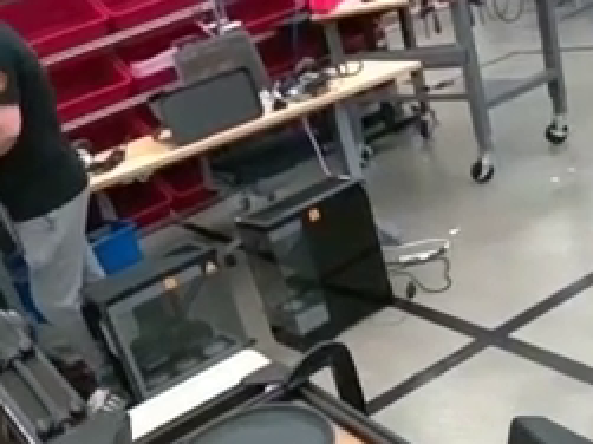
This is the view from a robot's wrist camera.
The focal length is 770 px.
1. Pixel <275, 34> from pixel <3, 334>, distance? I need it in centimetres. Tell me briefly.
A straight line from pixel <275, 34> to pixel <3, 334> would be 430.3 cm long.
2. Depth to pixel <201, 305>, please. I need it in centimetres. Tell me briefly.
The z-distance from the camera to pixel <201, 305> is 262.1 cm.
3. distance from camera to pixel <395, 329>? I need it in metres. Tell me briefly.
The distance from the camera to pixel <395, 329> is 2.834 m.
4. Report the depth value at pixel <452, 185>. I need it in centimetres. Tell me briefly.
In this image, the depth of pixel <452, 185> is roughly 411.7 cm.
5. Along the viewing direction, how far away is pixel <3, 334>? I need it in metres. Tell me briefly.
The estimated depth of pixel <3, 334> from the camera is 0.502 m.
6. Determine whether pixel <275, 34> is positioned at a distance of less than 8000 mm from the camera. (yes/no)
yes
